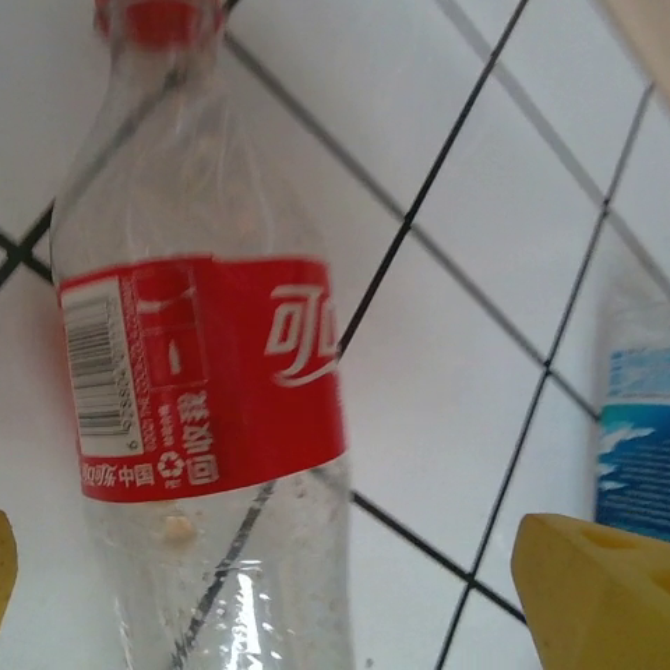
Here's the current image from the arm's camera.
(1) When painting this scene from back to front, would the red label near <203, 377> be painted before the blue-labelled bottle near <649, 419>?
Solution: No.
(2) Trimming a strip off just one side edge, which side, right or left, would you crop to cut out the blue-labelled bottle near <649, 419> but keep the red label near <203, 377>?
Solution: Right.
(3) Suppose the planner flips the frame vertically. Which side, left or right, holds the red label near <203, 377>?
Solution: Left.
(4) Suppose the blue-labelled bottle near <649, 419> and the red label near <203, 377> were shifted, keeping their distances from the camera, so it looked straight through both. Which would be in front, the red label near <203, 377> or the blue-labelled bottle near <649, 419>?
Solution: The red label.
